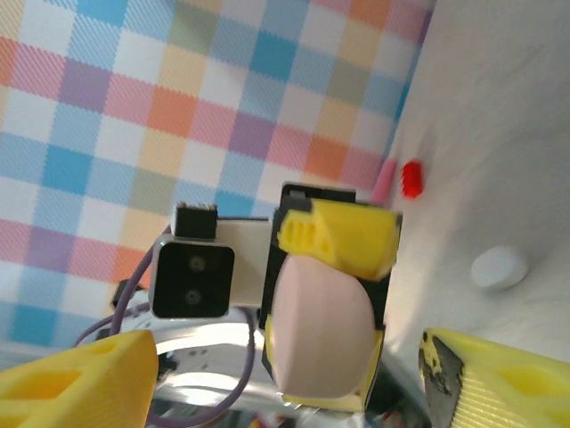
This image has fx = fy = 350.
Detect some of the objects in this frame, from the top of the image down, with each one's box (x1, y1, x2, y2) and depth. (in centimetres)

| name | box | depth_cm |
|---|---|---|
| checkered cloth | [0, 0, 430, 347] | 71.8 |
| pink stick | [370, 158, 397, 206] | 70.7 |
| red plastic block | [402, 160, 423, 199] | 61.3 |
| white round object | [471, 245, 528, 291] | 37.4 |
| white round object | [271, 255, 376, 399] | 9.6 |

